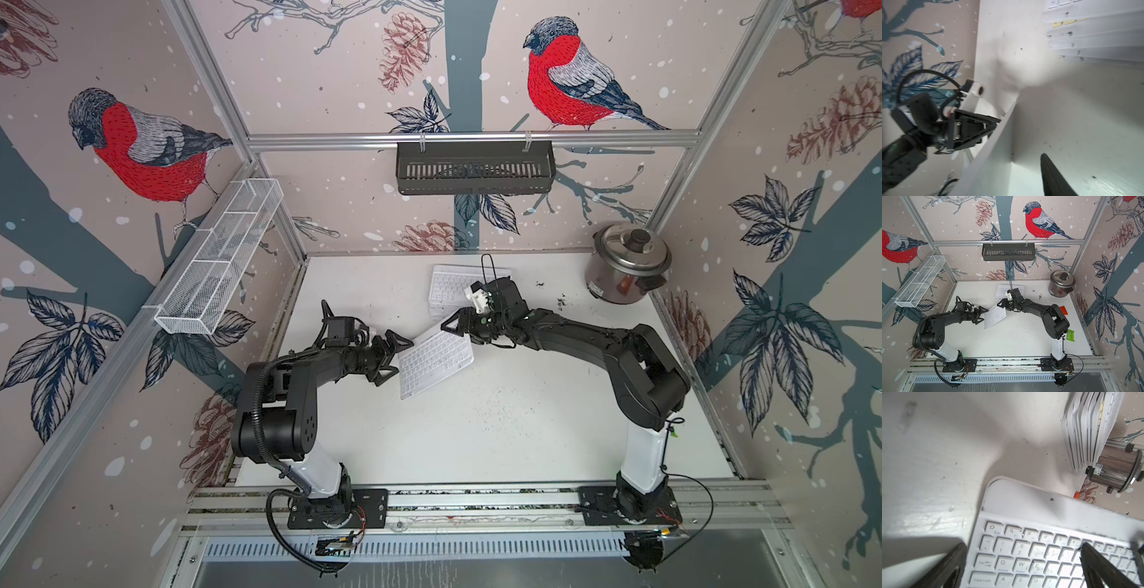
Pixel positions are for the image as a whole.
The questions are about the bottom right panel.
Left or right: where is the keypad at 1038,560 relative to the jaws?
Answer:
right
